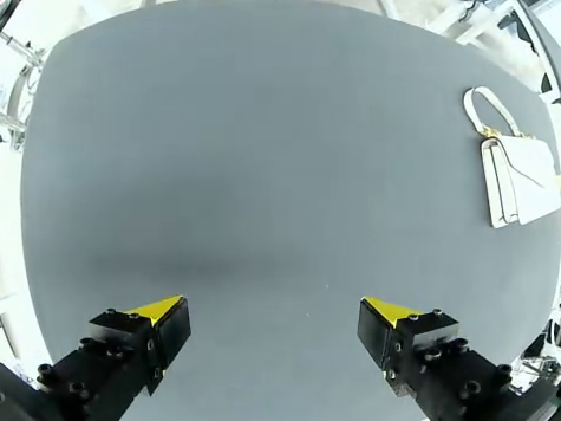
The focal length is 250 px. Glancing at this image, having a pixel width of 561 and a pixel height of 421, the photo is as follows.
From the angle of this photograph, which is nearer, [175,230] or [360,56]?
[175,230]

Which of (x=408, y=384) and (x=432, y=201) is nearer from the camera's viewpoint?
(x=408, y=384)

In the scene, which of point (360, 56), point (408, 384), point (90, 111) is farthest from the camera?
point (360, 56)

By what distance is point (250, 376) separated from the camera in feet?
0.791

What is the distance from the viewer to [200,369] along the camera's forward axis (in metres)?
0.234

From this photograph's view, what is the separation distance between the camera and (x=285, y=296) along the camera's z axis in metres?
0.248

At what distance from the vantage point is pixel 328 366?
0.253 m

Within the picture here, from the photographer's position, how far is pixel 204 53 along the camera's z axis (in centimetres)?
24.0

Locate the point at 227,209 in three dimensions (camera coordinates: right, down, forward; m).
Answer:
(-0.052, -0.001, 0.242)

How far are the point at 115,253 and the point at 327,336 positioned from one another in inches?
9.93

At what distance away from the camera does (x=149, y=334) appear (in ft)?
0.230

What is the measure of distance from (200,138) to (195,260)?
0.123 meters

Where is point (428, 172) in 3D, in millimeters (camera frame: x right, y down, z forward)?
(186, -49, 274)

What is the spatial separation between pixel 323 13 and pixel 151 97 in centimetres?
25.0

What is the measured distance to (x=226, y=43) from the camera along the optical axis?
0.799 feet

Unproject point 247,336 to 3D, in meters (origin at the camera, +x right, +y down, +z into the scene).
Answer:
(-0.035, 0.134, 0.242)

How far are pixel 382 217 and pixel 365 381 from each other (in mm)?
217

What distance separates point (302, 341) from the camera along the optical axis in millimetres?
249

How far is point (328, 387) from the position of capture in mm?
253

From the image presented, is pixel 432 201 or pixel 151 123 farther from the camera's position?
pixel 432 201

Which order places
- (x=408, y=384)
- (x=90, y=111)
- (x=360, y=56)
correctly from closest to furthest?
(x=408, y=384)
(x=90, y=111)
(x=360, y=56)

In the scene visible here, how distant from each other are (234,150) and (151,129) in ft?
0.312

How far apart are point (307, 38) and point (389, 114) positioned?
0.137 meters
